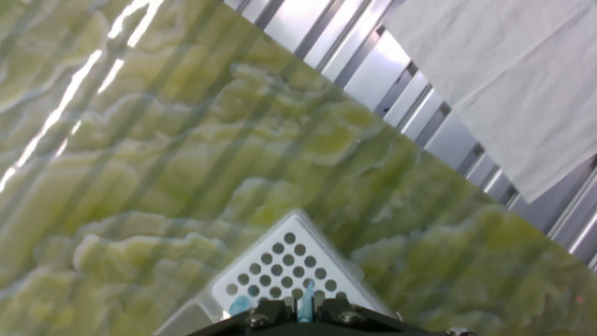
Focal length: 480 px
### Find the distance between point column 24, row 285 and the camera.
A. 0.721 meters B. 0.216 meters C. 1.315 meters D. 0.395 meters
D.

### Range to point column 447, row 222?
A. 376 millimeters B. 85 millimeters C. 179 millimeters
A.

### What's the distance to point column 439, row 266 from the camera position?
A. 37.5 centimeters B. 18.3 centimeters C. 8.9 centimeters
A.

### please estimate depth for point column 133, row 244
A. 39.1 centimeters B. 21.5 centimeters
A.

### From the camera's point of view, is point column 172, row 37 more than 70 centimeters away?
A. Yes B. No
B.

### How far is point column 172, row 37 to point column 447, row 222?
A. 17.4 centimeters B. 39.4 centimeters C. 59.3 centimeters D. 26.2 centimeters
D.

